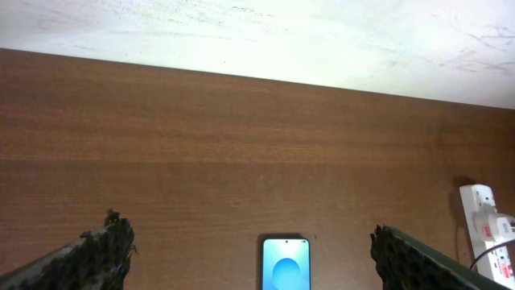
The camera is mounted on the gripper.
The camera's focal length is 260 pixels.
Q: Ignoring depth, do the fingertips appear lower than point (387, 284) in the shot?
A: No
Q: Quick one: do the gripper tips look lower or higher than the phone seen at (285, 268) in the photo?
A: Higher
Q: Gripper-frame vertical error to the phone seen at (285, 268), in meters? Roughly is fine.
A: Down by 0.25m
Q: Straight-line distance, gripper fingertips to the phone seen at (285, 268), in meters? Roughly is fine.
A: Around 0.32m
